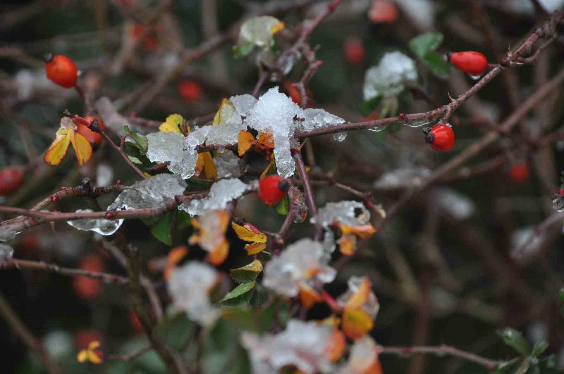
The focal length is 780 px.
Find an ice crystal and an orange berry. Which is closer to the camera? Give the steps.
Ice crystal: pixel (149, 193), depth ~ 29.3 cm
Orange berry: pixel (61, 70), depth ~ 34.4 cm
Compare the depths: 29.3 < 34.4
Answer: ice crystal
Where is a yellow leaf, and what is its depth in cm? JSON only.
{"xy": [57, 148], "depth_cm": 29.4}
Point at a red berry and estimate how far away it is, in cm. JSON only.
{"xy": [469, 62], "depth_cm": 33.6}
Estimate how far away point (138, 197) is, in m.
0.29
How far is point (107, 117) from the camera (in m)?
0.37
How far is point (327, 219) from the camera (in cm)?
26.2
